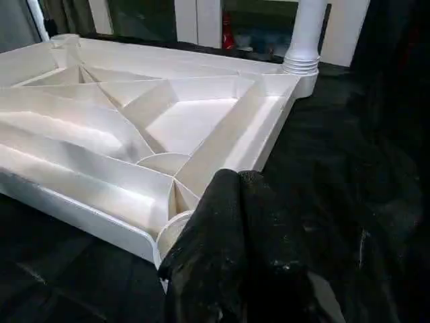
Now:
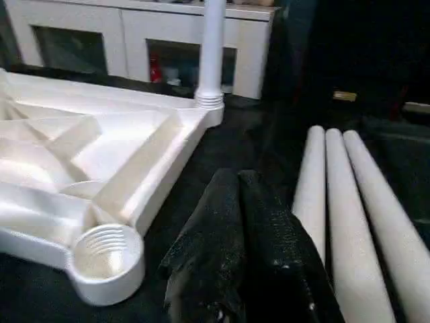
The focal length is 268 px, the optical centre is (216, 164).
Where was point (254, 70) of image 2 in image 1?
[350, 30]
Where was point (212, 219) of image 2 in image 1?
on the gripper
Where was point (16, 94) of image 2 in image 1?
[90, 58]
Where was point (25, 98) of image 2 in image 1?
[99, 64]
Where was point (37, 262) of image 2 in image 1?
[114, 245]
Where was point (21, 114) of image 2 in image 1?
[95, 77]
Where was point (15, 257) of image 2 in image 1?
[92, 235]
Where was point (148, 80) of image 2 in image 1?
[219, 46]
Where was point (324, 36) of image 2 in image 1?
out of view
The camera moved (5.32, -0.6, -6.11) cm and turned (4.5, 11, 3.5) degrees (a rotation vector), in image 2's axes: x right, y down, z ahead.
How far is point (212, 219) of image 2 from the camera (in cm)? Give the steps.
In image 1: it moves with the camera, so can't triangulate
Depth ≈ 7.8 cm
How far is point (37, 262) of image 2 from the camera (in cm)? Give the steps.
In image 1: (114, 245)
Lens distortion: small
Without the rotation = (114, 245) rotated by (-4.5, -11, -3.5) degrees = (52, 287)
Shift in y = 287 − 262 = 25 px
Pixels from centre = 287 − 164 = 123 px
Depth = (focal length × move down − pixels from centre × move ahead) ÷ shift = (268 × (-0.6) − 123 × (-6.11)) ÷ 25 = (-160.8 − (-751.53)) ÷ 25 = 590.73 ÷ 25 = 23.6 cm
